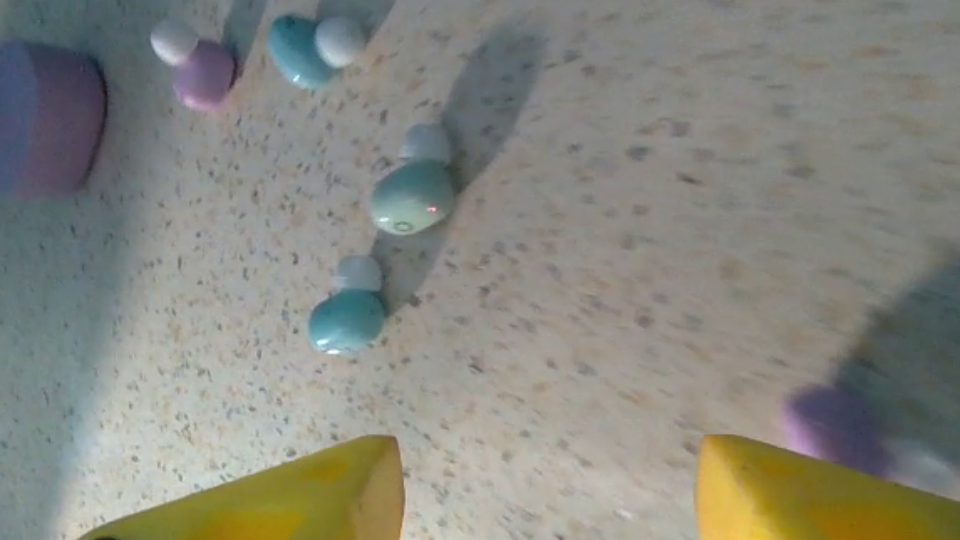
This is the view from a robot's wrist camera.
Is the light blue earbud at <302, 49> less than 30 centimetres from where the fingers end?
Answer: yes
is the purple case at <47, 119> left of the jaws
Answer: yes
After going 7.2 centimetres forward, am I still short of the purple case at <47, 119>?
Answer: yes
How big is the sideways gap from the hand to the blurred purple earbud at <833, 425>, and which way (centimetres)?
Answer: right: 4.7
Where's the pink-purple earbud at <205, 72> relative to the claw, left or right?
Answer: left
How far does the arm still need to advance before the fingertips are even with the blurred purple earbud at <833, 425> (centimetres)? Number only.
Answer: 1.4
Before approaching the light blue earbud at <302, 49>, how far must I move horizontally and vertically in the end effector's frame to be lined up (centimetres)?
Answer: left: 6.2; up: 3.9
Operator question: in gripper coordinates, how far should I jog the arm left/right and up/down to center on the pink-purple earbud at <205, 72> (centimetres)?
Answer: left: 10.0; up: 2.8
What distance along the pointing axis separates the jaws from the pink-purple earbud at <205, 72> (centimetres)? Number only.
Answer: 12.4
